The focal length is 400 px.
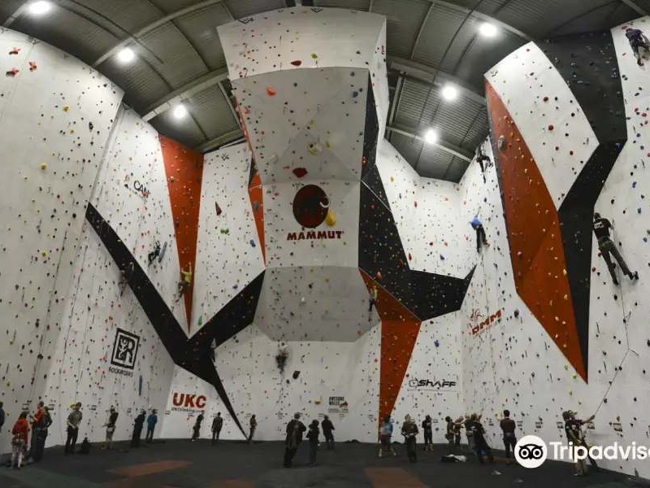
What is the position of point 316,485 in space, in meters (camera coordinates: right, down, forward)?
(-0.11, 3.14, 5.27)

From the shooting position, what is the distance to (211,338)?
11932 millimetres

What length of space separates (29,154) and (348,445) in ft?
31.6

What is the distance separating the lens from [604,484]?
506 cm

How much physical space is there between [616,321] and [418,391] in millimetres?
6216

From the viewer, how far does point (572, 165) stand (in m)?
7.04

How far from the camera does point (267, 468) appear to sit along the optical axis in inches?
256

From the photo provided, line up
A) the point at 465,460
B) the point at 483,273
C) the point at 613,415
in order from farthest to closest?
1. the point at 483,273
2. the point at 465,460
3. the point at 613,415

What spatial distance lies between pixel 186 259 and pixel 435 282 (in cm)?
761

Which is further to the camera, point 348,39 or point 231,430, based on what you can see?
point 231,430

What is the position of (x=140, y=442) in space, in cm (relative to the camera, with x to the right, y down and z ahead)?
(-425, 457, 939)

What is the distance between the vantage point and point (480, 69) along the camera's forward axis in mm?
9844

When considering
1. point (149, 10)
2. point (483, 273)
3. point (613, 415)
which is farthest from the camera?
point (483, 273)

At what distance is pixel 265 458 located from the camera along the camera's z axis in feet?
25.2

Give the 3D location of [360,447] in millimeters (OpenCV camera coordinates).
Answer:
(860, 4919, 9777)

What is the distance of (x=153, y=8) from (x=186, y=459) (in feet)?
29.8

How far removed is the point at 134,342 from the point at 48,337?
8.01ft

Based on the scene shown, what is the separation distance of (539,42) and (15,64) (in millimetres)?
10690

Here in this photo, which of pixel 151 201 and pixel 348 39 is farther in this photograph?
pixel 151 201

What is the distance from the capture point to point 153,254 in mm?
11087

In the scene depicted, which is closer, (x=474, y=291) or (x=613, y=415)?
(x=613, y=415)

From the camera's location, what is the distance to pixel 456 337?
1194 centimetres

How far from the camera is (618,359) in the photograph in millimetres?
5871
